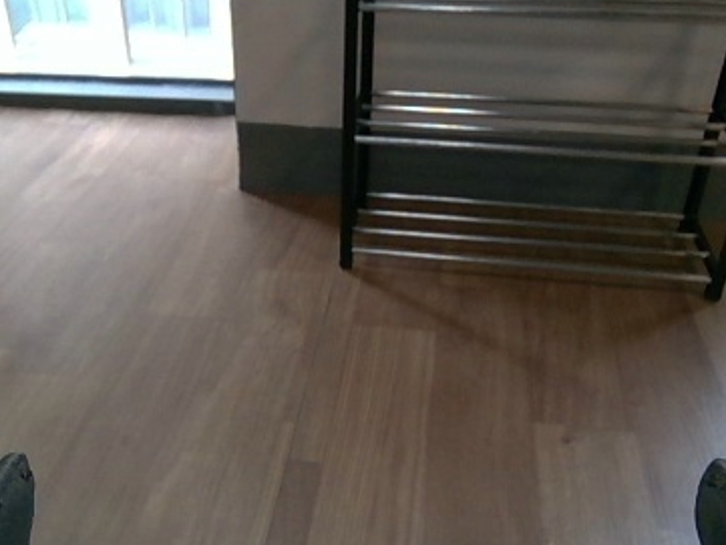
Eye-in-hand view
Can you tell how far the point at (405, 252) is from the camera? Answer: Somewhere near 119.9 cm.
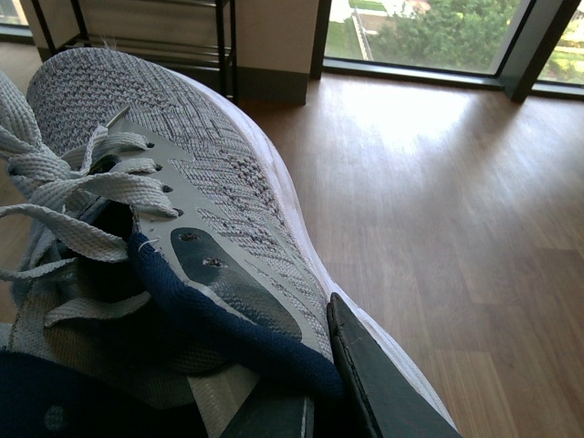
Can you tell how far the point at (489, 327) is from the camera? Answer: Somewhere near 70.0 cm.
